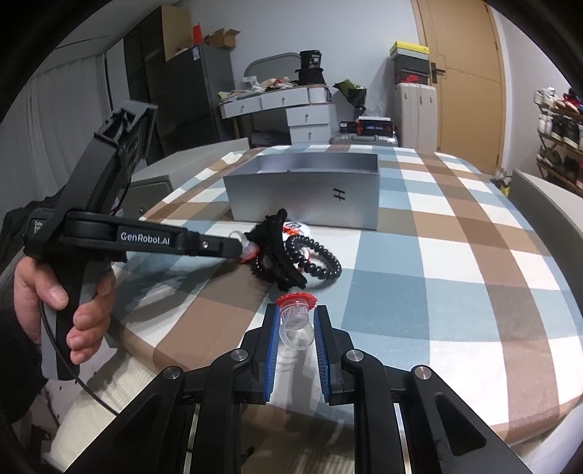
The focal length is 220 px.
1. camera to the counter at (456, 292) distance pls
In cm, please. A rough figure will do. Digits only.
15
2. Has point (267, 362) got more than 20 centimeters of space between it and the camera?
no
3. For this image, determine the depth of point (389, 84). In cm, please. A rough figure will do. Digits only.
147
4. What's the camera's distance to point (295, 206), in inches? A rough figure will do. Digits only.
10
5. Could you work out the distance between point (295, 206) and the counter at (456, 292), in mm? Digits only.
187
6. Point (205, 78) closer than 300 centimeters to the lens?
yes
